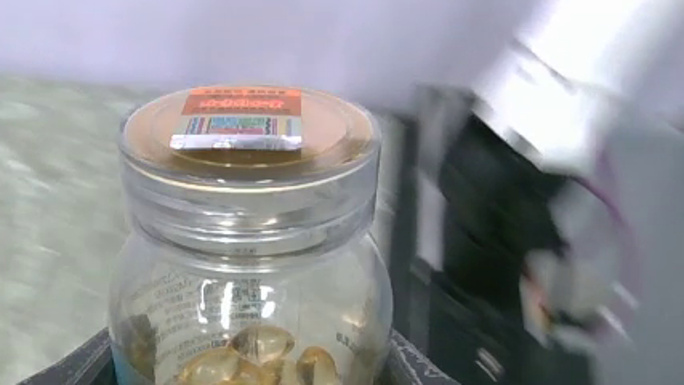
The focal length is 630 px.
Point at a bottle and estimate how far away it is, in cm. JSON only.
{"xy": [250, 292], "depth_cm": 9.3}
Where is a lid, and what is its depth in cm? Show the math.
Position in the image: (233, 169)
Opposite edges: (122, 171), (375, 171)
Apparent span = 375 − 122 = 253 px
Physical span ≈ 3.6 cm
Distance from the camera = focal length × physical span / apparent span = 630 × 3.6 / 253 = 9.0 cm
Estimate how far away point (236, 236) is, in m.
0.09
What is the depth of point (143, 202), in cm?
8.7
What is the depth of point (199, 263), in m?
0.09
